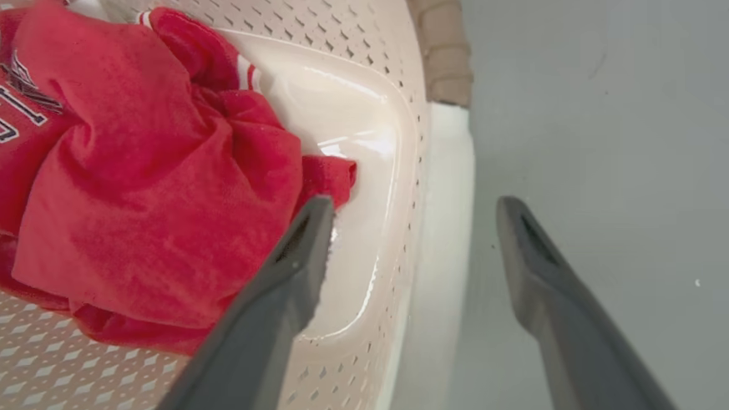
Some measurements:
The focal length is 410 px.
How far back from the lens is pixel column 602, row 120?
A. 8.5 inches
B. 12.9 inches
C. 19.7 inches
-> A.
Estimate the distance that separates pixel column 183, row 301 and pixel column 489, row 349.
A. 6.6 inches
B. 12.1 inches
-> A.
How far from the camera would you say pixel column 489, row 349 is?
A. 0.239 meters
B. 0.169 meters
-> A.
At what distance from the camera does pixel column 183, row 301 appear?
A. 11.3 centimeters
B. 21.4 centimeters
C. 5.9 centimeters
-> B.
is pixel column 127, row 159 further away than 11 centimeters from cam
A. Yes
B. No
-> A.
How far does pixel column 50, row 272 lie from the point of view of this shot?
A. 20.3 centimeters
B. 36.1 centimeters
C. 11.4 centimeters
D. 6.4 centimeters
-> A.
